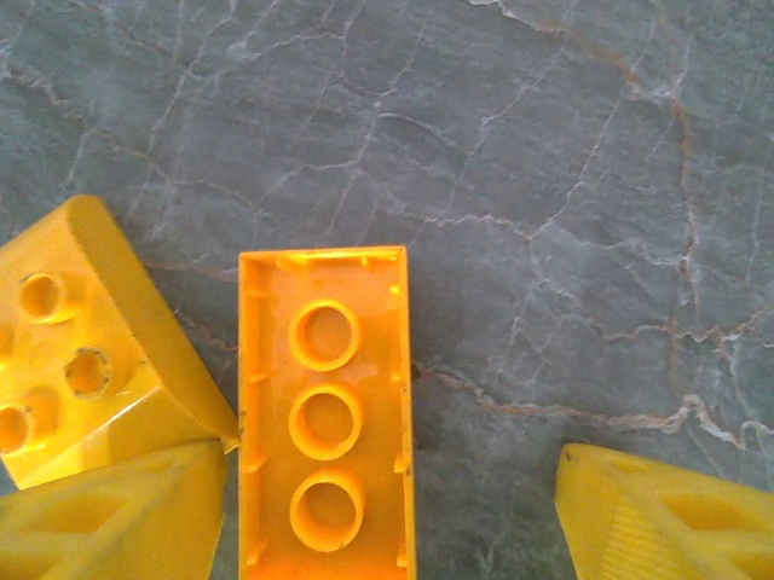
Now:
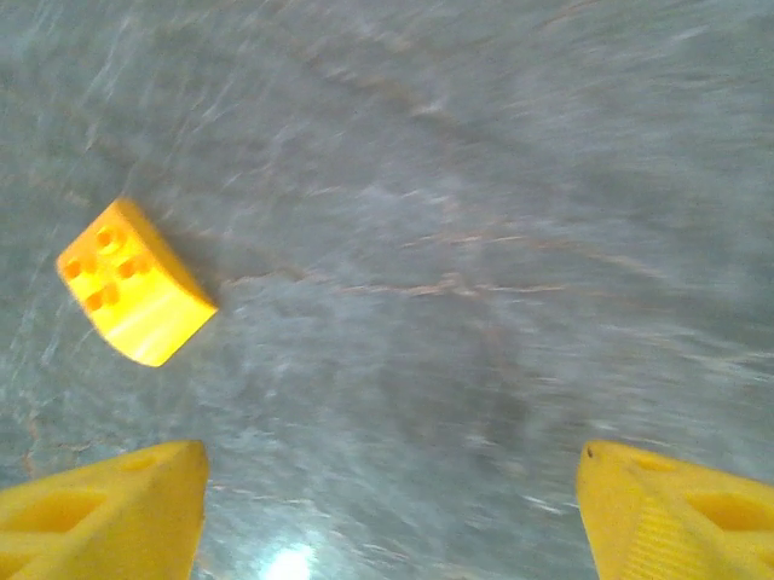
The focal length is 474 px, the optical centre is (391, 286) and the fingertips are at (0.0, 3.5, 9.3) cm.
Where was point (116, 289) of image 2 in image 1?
[57, 403]
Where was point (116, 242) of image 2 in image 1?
[68, 303]
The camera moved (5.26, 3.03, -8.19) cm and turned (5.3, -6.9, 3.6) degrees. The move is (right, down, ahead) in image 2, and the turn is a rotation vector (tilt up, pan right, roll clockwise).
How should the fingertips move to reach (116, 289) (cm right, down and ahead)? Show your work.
Match in image 1: (57, 403)
Lens distortion: small
Corrected for the turn = (57, 403) rotated by (-5.3, 6.9, -3.6) degrees = (137, 459)
Disparity in y = 459 - 289 = 170 px
Pixels from centre = 459 - 286 = 173 px
Depth = (focal length * move down - pixels from centre * move ahead) / disparity = (474 * 3.03 - 173 * (-8.19)) / 170 = (1436.22 - (-1416.87)) / 170 = 2853.09 / 170 = 16.8 cm
Right of the camera: about -9.9 cm
Down from the camera: about 0.1 cm
Offset = (right, down, depth) - fingertips = (-9.9, 0.1, 16.8) - (0.0, 3.5, 9.3) = (-9.9, -3.4, 7.5) cm
Between the fingers? no
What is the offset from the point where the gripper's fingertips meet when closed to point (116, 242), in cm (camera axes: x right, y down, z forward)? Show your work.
Match in image 1: (68, 303)
Lens distortion: small
Corrected for the turn = (68, 303) rotated by (-5.3, 6.9, -3.6) degrees = (146, 362)
Disparity in y = 362 - 242 = 120 px
Pixels from centre = 362 - 286 = 76 px
Depth = (focal length * move down - pixels from centre * move ahead) / disparity = (474 * 3.03 - 76 * (-8.19)) / 120 = (1436.22 - (-622.44)) / 120 = 2058.66 / 120 = 17.2 cm
Right of the camera = (x - centre x) * depth / focal length = (116 - 391) * 17.2 / 474 = -10.0 cm
Down from the camera = (y - centre y) * depth / focal length = (242 - 286) * 17.2 / 474 = -1.6 cm
Offset = (right, down, depth) - fingertips = (-10.0, -1.6, 17.2) - (0.0, 3.5, 9.3) = (-10.0, -5.1, 7.9) cm
Between the fingers? no
